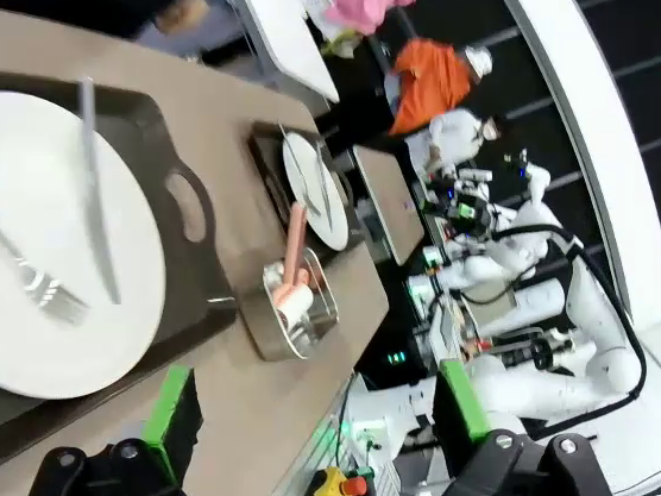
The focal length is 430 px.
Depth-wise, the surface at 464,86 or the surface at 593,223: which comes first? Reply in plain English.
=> That would be the surface at 464,86.
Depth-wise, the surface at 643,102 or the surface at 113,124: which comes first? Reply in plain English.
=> That would be the surface at 113,124.
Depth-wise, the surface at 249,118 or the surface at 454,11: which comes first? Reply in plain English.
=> That would be the surface at 249,118.
